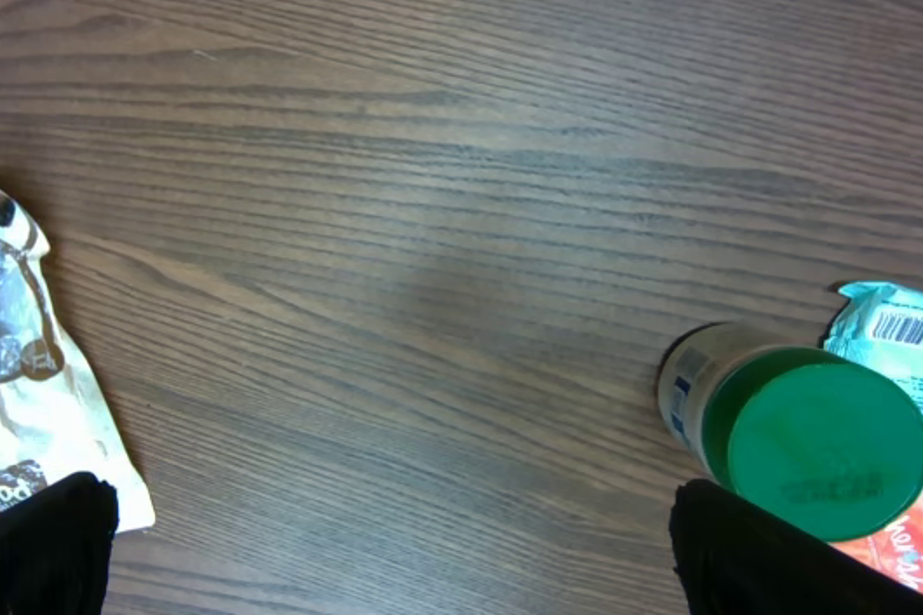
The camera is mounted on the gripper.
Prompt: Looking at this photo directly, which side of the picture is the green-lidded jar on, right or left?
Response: right

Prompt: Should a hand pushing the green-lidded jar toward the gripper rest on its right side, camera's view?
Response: yes

